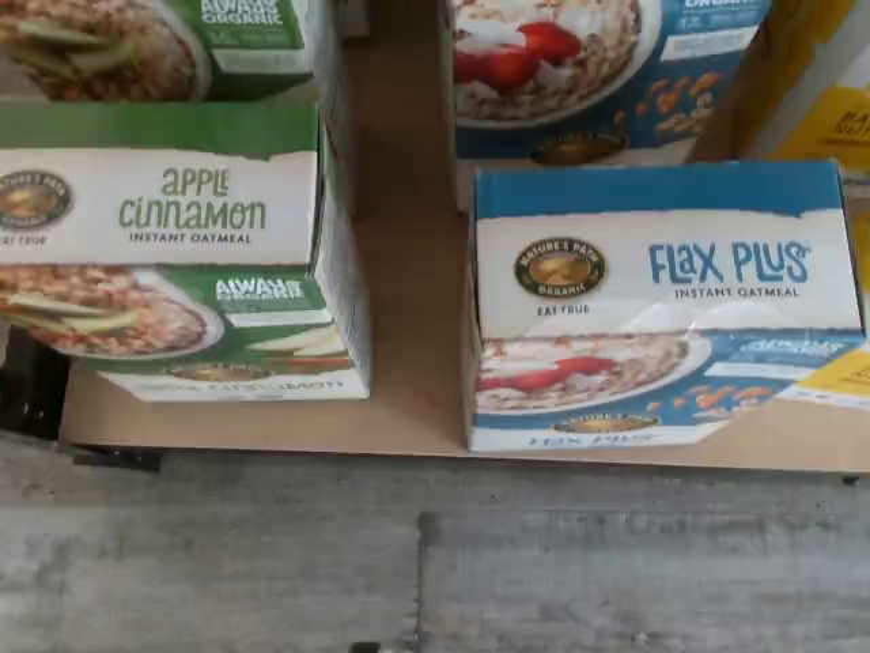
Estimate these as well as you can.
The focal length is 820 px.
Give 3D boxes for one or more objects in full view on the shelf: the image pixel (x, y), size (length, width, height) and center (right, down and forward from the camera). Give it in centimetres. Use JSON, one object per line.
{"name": "blue oatmeal box", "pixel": [647, 306], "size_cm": [12.4, 7.5, 20.7], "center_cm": [7.4, 0.9, 36.4]}

